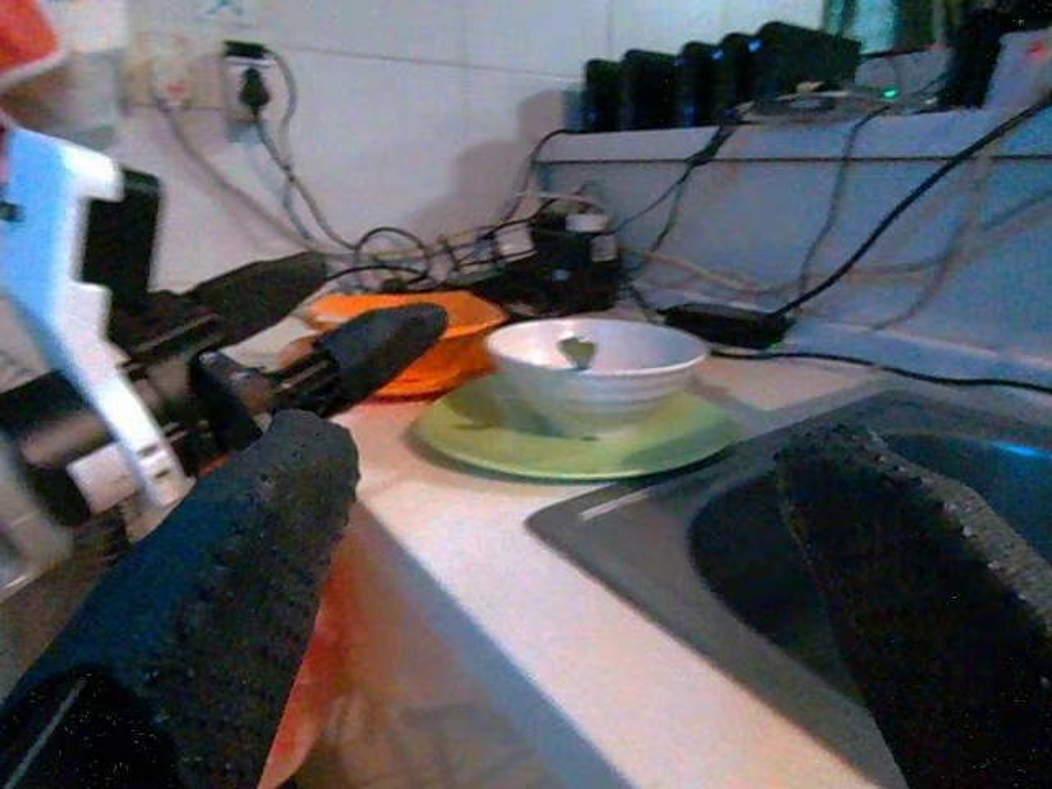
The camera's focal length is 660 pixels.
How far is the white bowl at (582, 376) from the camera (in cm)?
45.2
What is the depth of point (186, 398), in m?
0.23
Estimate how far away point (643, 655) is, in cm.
28.7
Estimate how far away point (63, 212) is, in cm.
17.9
